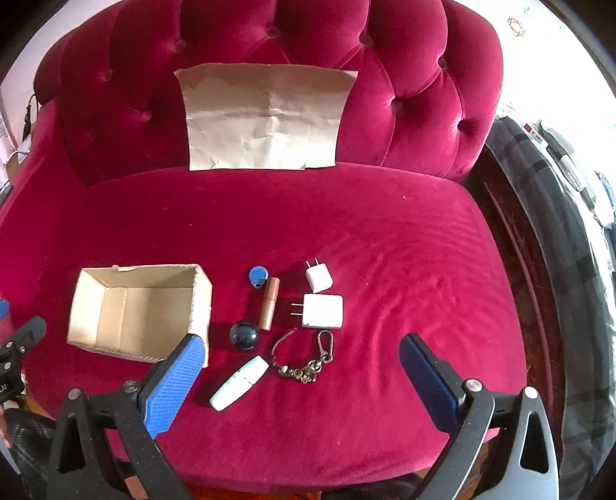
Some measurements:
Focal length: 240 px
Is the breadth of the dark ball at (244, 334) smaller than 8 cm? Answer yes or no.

Yes.

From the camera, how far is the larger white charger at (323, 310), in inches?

Approx. 11.7 in.

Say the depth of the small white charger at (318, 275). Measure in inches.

Approx. 12.5 in.

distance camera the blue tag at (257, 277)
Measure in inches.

Approx. 13.1 in.

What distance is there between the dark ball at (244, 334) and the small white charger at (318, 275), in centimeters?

Approx. 12.4 cm.

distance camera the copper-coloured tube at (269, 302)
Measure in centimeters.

Approx. 30.8 cm.

